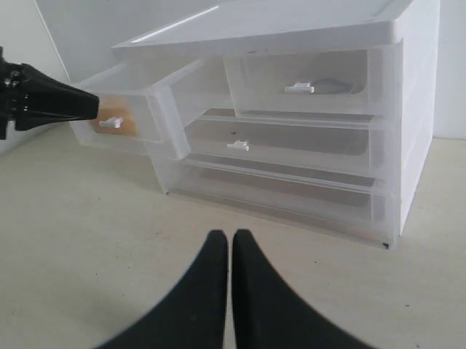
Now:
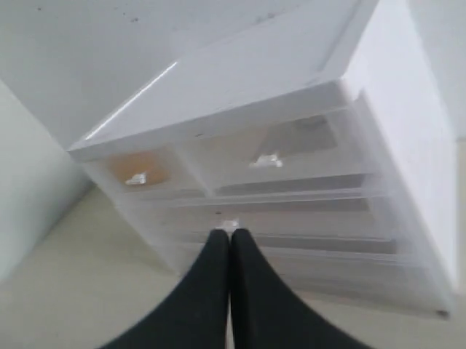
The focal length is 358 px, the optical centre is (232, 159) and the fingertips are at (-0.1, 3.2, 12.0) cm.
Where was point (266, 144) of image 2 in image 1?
[302, 76]
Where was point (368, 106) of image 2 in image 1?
[402, 53]
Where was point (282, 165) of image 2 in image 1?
[314, 91]
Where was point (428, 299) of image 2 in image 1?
[380, 234]
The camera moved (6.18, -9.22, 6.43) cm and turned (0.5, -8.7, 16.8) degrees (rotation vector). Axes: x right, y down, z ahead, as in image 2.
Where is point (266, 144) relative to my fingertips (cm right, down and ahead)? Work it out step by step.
Same point in image 1: (302, 76)
Lens distortion: small
Corrected for the turn = (302, 76) rotated by (-0.5, 8.7, -16.8) degrees = (332, 51)
Shift in y = 51 - 144 = -93 px
Pixels from centre = 51 - 159 = -108 px
Depth = (focal length · move down - pixels from centre · move ahead) / shift = (358 · (-9.22) - (-108) · 6.43) / (-93) = (-3300.76 - (-694.44)) / (-93) = -2606.32 / (-93) = 28.0 cm
Right of the camera = (x - centre x) · depth / focal length = (266 - 232) · 28.0 / 358 = 2.7 cm
Down from the camera = (y - centre y) · depth / focal length = (144 - 159) · 28.0 / 358 = -1.2 cm
From the fingertips = (right, down, depth) - fingertips = (2.7, -1.2, 28.0) - (-0.1, 3.2, 12.0) = (2.8, -4.4, 16.0) cm
If I closed now, would that point be between the fingertips? no
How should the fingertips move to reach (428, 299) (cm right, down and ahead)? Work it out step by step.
Same point in image 1: (380, 234)
Lens distortion: small
Corrected for the turn = (380, 234) rotated by (-0.5, 8.7, -16.8) degrees = (466, 185)
Shift in y = 185 - 299 = -114 px
Pixels from centre = 185 - 159 = 26 px
Depth = (focal length · move down - pixels from centre · move ahead) / shift = (358 · (-9.22) - 26 · 6.43) / (-114) = (-3300.76 - 167.18) / (-114) = -3467.94 / (-114) = 30.4 cm
Right of the camera ≈ 16.5 cm
Down from the camera ≈ 11.8 cm
From the fingertips = (right, down, depth) - fingertips = (16.5, 11.8, 30.4) - (-0.1, 3.2, 12.0) = (16.6, 8.6, 18.4) cm
If I closed now, would that point be between the fingertips? no
